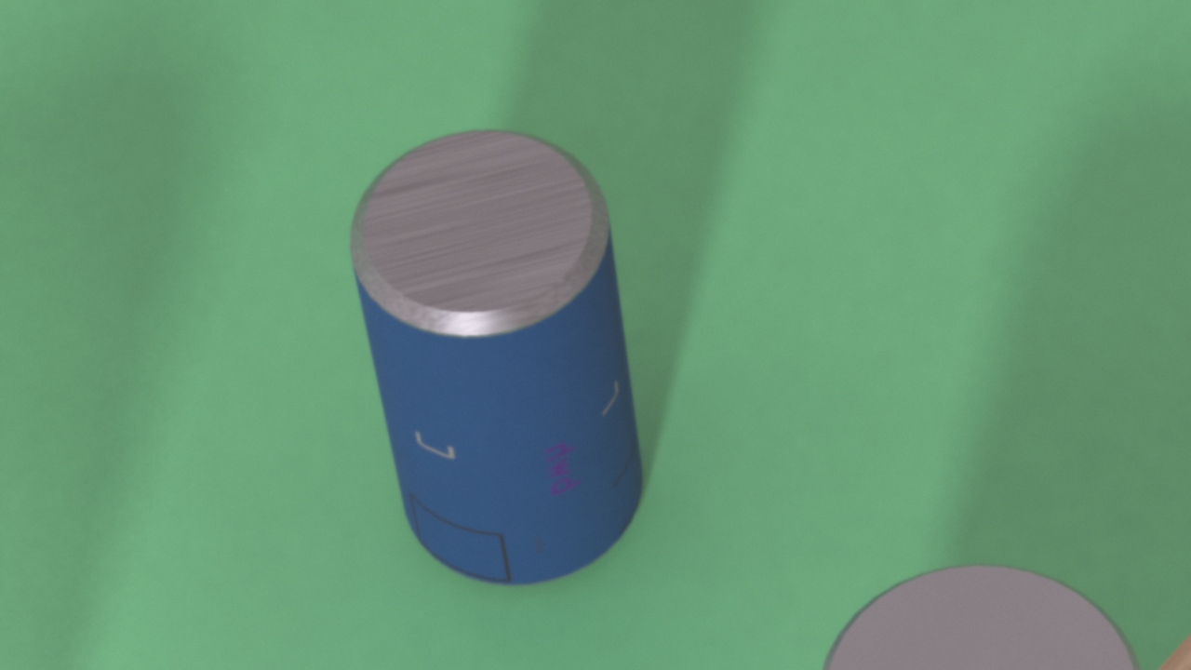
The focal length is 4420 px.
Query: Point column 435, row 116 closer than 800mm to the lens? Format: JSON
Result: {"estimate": false}
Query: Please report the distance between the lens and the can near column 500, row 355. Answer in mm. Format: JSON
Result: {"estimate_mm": 1107}
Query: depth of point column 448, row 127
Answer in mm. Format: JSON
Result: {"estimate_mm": 1293}
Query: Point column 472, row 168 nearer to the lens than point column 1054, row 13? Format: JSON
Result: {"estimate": true}
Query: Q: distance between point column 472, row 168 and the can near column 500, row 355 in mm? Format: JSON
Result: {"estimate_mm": 52}
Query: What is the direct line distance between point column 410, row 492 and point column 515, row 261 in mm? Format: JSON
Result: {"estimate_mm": 99}
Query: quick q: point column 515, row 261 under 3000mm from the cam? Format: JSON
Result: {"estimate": true}
